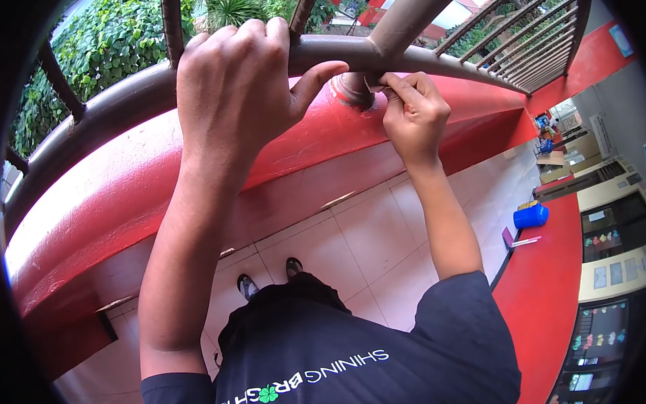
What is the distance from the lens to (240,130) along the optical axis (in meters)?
0.137

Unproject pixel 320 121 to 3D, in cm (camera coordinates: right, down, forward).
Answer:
(-0.3, -9.6, 25.0)

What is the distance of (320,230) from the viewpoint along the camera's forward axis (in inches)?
58.90

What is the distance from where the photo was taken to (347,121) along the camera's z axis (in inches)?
10.36

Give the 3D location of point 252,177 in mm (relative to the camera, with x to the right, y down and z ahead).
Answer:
(-70, -24, 207)

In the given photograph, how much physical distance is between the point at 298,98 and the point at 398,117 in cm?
13.7

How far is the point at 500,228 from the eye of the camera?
219.5 cm

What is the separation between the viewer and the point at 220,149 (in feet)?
0.444

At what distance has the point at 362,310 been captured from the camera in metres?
1.450

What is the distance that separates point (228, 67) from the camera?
111 millimetres

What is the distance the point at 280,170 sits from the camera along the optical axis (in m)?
0.219

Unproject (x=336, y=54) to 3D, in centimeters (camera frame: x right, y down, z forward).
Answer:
(1.2, -14.3, 17.7)

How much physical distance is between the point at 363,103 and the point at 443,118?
0.111 metres

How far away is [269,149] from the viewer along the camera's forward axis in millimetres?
222

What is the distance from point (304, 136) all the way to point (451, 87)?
426 mm
